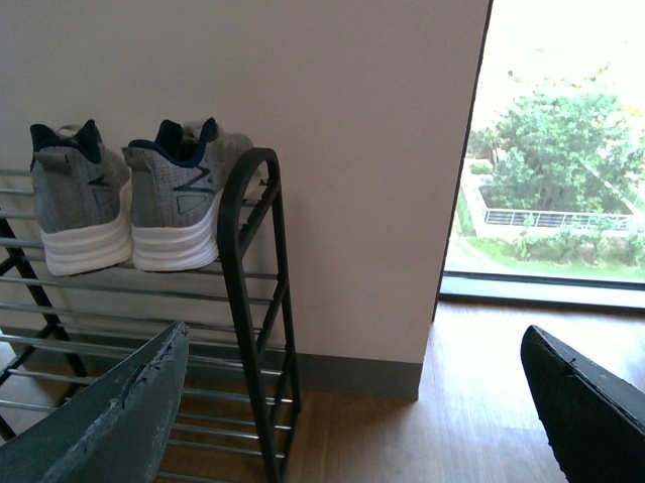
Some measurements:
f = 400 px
Prompt: Using depth, how far is the shoes located at (179, 196) from the spot at pixel (475, 329)?
1) 1.26 m 2) 0.90 m
Response: 2

Prompt: Need depth of the spot at pixel (475, 329) from the camera.
1) 2.03 m 2) 0.27 m 3) 1.03 m 4) 0.53 m
Response: 3

Prompt: At what distance from the camera does the shoes located at (179, 196) appear?
1) 0.62 m 2) 1.09 m 3) 0.35 m
Response: 3

Prompt: The spot at pixel (461, 65) closer than 0.33 m to the lens?
1) Yes 2) No
Response: 2

